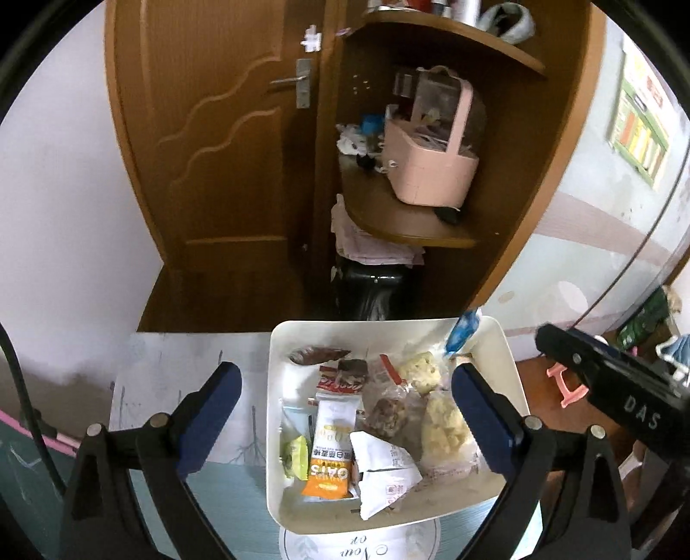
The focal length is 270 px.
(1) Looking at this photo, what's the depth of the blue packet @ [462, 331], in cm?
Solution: about 32.6 centimetres
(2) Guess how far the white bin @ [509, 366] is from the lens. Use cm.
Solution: about 29.6 centimetres
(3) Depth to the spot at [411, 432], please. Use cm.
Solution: about 27.6 centimetres
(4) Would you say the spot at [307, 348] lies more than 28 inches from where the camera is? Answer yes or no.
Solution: no
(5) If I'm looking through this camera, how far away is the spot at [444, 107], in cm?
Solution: about 38.6 centimetres
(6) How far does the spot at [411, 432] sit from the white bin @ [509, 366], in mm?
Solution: about 159 millimetres
